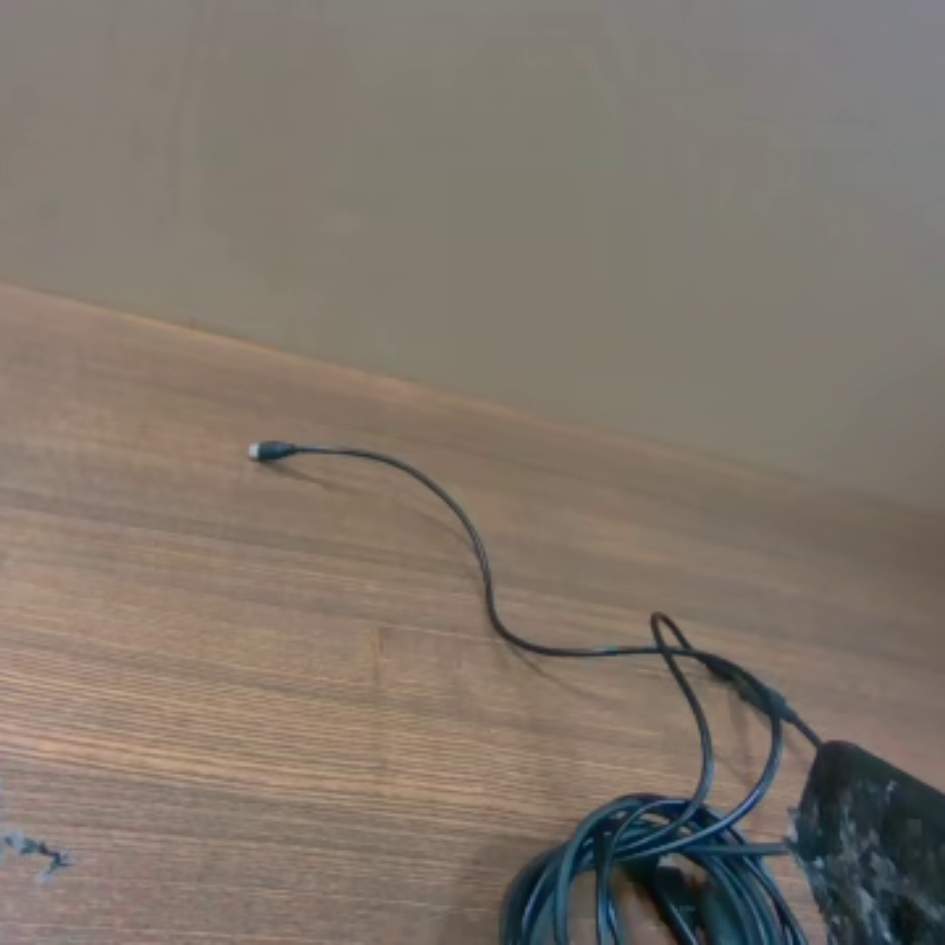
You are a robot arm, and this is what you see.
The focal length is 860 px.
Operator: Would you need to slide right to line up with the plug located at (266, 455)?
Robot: nope
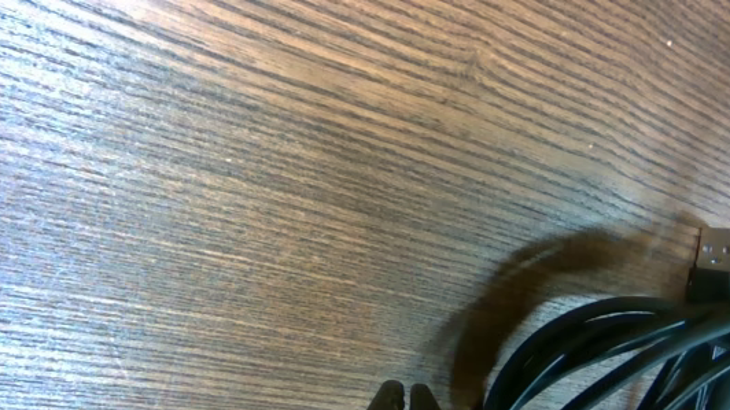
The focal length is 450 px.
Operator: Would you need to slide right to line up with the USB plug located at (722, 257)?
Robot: yep
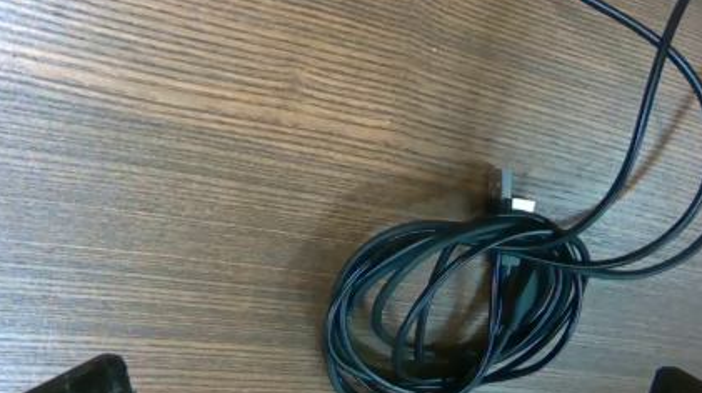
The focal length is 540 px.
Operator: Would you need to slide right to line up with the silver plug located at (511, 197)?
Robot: yep
